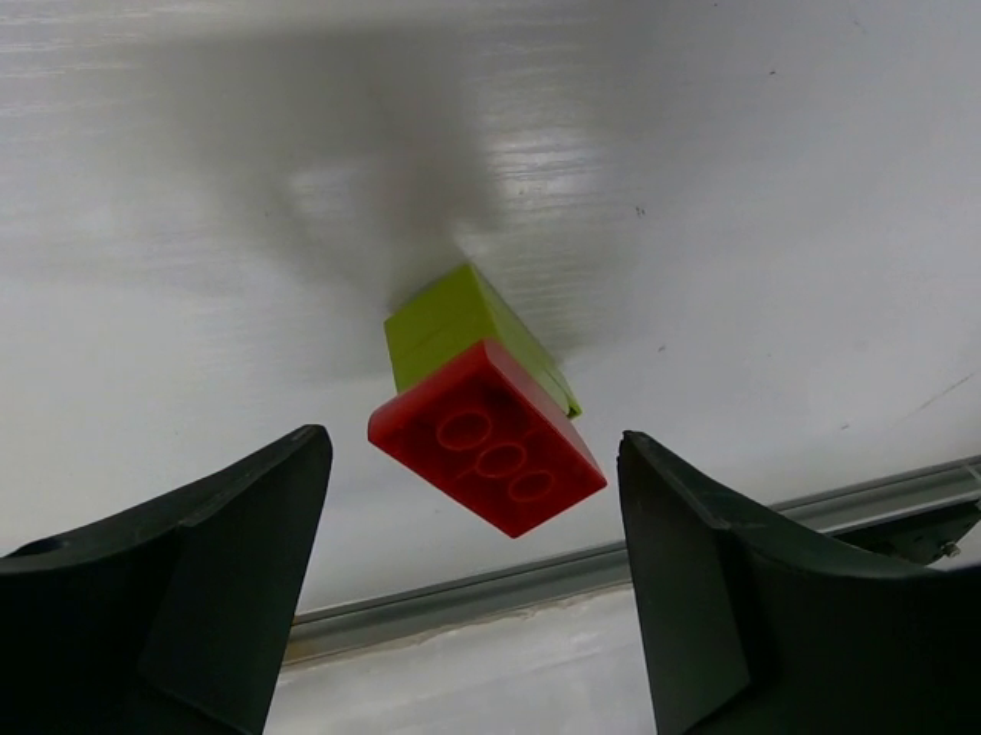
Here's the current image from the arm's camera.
If the grey strip seen at x=342, y=628 is ranked as less distant from the camera than the red lego seen at x=479, y=429, is that ranking wrong or correct?
A. wrong B. correct
A. wrong
Plotting raw top-origin pixel (x, y) centers on a standard y-up chart, which point sits nearer the chart's top, the yellow-green lego seen at x=457, y=313 or the grey strip seen at x=342, y=628?
A. the grey strip B. the yellow-green lego
A. the grey strip
To get the grey strip seen at x=342, y=628 sharp after focusing on the red lego seen at x=479, y=429, would the focus have to move closer in?
A. yes B. no
B. no
